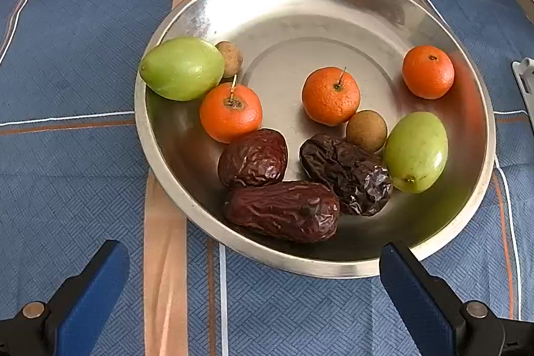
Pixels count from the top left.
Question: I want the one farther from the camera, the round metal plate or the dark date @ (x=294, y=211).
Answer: round metal plate

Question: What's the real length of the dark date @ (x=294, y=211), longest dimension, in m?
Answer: 0.05

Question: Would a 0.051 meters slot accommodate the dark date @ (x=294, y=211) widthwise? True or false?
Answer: True.

